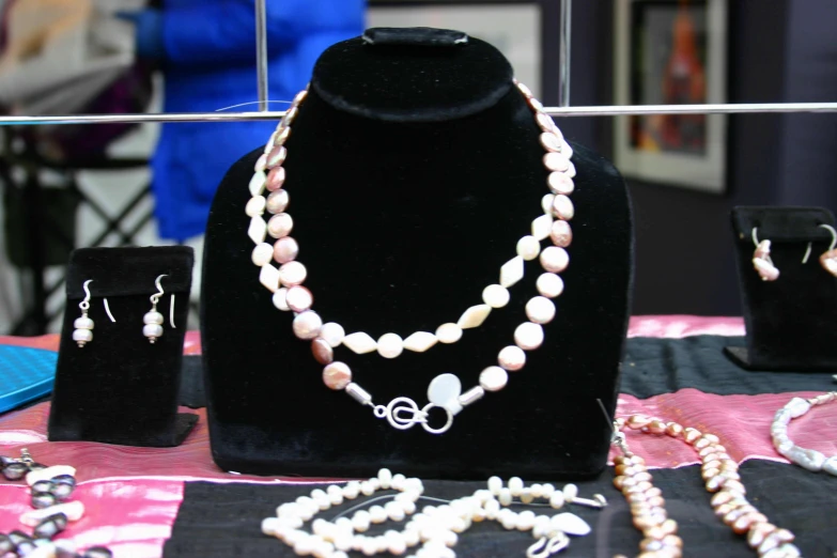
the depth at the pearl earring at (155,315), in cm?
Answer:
62.0 cm.
